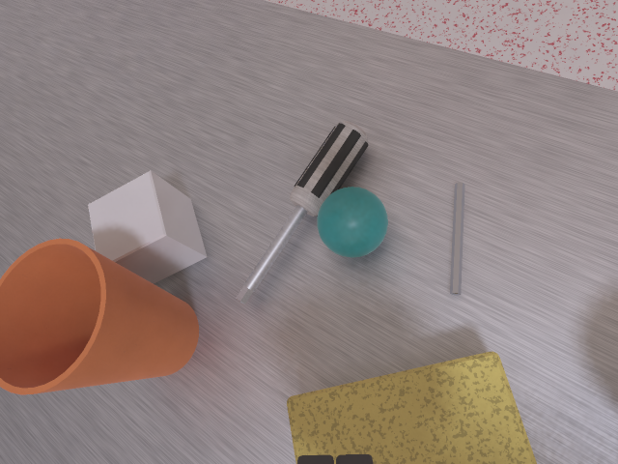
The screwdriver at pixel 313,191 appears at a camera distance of 288mm.
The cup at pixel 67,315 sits 274mm from the camera.
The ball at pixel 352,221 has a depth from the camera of 254mm.
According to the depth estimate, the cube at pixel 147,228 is 285mm from the camera.
